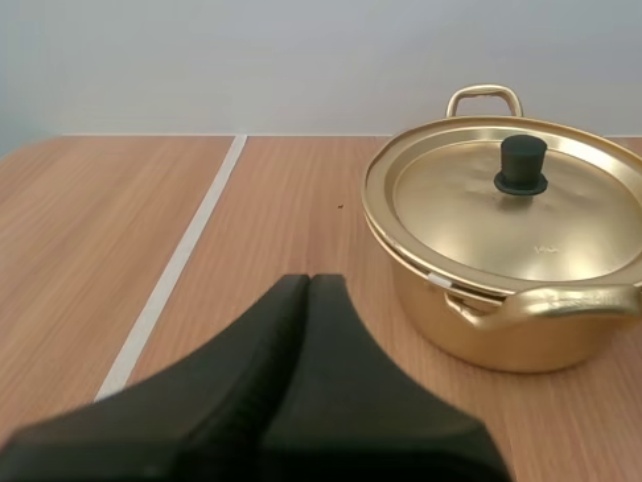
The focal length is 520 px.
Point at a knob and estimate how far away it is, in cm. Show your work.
Pixel: (521, 164)
Edge pixels: (521, 135), (521, 194)
Size in the image = 194 - 135 = 59 px
True size ~ 3.1 cm
Distance = focal length * true size / size in the image = 520 * 3.1 / 59 = 27.3 cm
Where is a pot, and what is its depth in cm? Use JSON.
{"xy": [526, 242], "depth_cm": 24.2}
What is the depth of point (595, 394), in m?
0.253
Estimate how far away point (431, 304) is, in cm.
25.0
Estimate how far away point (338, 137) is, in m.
0.497
